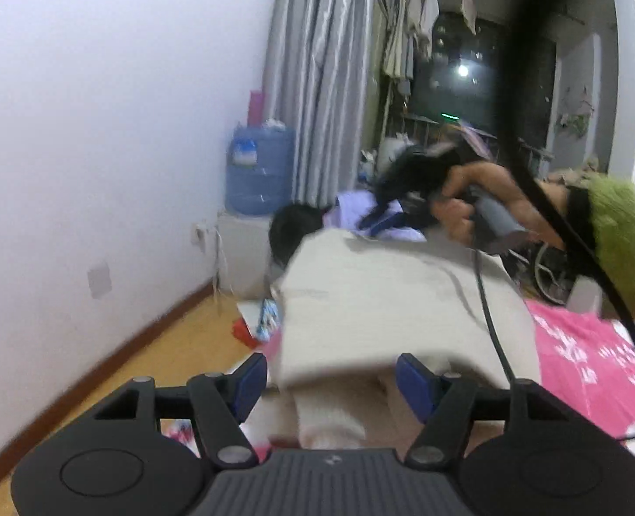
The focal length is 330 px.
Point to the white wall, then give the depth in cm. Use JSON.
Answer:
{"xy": [110, 136], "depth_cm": 71.6}

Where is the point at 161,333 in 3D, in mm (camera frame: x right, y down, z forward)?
(-596, 276, 1121)

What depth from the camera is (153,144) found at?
88.6 centimetres

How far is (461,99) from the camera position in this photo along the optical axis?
2.56 m

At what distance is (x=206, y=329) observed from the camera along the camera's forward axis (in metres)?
1.20

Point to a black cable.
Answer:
(489, 317)

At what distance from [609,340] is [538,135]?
2.78 meters

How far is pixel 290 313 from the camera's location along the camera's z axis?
25.0 centimetres

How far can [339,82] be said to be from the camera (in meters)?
1.26

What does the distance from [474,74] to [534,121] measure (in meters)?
0.70

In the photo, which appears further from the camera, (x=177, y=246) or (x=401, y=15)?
(x=401, y=15)

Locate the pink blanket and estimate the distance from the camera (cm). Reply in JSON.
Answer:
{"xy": [592, 364], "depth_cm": 35.6}

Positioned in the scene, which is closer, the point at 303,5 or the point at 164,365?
the point at 164,365

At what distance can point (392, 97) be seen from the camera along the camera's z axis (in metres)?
2.20

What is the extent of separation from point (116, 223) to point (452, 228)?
0.89 metres

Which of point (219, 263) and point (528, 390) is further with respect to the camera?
point (219, 263)

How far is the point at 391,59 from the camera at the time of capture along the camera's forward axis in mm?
1864

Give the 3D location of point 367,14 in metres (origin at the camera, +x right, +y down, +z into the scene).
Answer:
(0.200, -1.072, 1.121)

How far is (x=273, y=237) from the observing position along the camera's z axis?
102.2cm

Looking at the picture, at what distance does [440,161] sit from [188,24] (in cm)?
102.9
